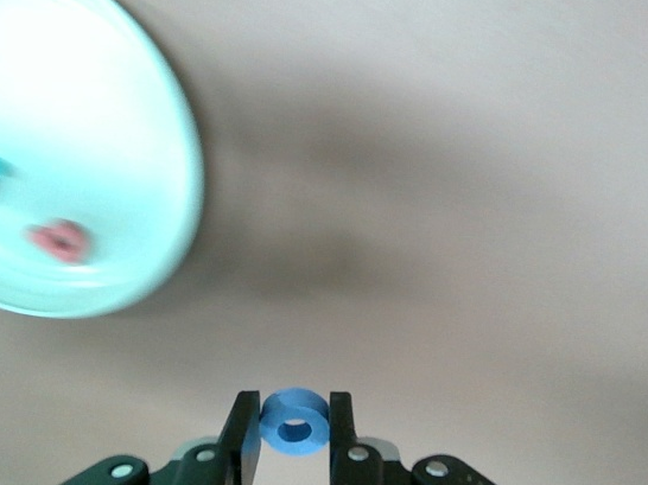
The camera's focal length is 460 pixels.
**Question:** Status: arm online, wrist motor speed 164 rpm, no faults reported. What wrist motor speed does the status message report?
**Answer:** 164 rpm

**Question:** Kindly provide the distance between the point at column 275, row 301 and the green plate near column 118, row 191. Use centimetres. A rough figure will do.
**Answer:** 11 centimetres

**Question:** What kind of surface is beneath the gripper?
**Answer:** It is a plain, pale greyish-beige surface.

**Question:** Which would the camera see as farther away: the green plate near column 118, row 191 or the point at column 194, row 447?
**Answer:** the green plate near column 118, row 191

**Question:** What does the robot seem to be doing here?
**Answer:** Moving small objects to or from a plate

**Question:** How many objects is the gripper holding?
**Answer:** The gripper is holding one object.

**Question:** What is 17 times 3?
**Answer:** 51

